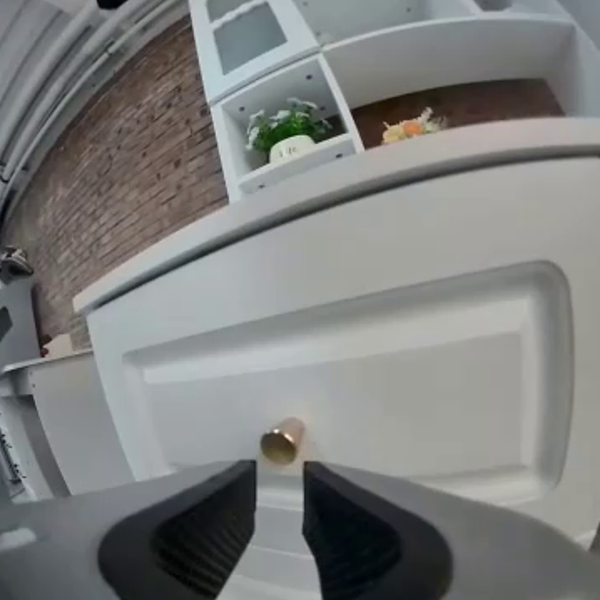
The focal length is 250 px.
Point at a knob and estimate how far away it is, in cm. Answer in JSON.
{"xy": [279, 442], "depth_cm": 12.0}
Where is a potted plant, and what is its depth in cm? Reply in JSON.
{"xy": [289, 131], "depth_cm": 48.2}
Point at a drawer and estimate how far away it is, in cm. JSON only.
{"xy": [360, 376], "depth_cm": 11.6}
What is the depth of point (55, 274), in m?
1.417
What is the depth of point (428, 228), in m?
0.093
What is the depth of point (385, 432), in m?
0.114
